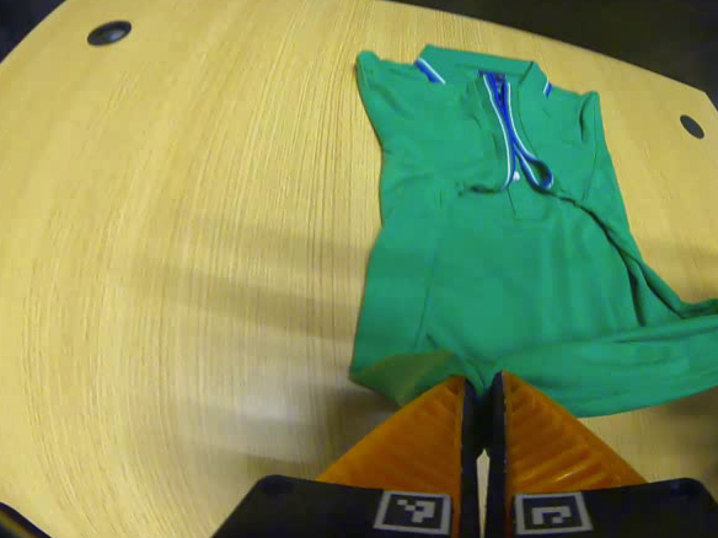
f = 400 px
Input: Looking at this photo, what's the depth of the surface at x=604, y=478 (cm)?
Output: 6.9 cm.
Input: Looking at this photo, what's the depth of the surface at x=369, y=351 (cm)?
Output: 23.7 cm.
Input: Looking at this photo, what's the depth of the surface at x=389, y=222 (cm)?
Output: 26.8 cm.
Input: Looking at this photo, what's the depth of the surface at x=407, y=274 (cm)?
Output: 25.5 cm.
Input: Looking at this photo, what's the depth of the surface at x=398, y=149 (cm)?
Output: 28.7 cm.
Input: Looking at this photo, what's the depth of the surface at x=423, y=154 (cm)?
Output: 28.7 cm.
